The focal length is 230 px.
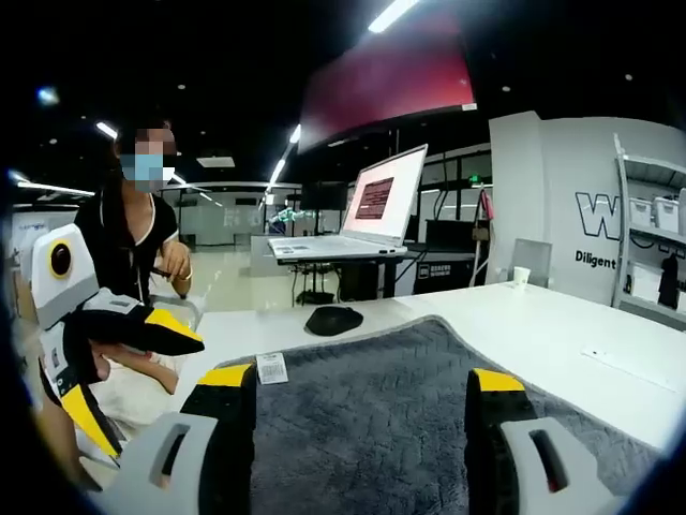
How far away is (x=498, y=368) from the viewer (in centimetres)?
23.8

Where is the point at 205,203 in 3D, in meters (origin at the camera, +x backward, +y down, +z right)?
(-4.583, -1.611, -3.723)

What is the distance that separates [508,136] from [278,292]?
3584 millimetres

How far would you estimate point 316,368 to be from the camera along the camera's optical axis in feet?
0.795

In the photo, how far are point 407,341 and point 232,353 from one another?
24.4 centimetres

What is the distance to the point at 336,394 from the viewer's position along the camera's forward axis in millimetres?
202

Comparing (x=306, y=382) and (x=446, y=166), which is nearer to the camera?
(x=306, y=382)

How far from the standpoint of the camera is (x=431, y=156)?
3.806m

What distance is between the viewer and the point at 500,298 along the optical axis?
0.584 metres

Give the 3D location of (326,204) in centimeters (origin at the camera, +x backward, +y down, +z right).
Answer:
(-245.9, -71.2, -32.1)

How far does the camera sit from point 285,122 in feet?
9.826

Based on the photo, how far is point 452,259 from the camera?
2.293 meters

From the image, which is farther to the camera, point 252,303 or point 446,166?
point 446,166

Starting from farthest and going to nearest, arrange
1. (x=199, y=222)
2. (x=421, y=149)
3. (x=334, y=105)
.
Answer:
(x=199, y=222), (x=334, y=105), (x=421, y=149)

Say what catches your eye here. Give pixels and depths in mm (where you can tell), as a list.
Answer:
- paper cup (521, 276): 695 mm
- black mouse (333, 319): 358 mm
- laptop (364, 215): 618 mm
- white table (536, 322): 388 mm
- person (134, 258)
- dark grey towel (375, 418): 169 mm

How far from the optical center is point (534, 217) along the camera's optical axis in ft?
5.830

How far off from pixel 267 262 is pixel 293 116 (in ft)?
7.985

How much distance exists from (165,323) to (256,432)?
111 mm
